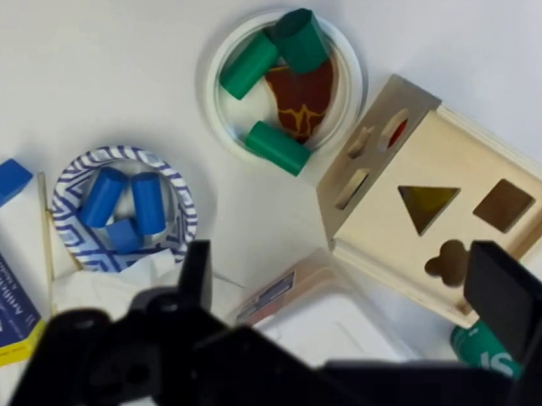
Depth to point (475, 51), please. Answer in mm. I'd estimate 456 millimetres.
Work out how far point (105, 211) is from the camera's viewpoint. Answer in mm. Roughly 493 millimetres.
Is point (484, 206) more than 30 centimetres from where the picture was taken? Yes
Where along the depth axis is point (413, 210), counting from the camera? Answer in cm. It's 38.0 centimetres away.
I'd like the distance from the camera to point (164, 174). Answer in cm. Approximately 46.3 centimetres.
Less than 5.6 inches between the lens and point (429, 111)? No
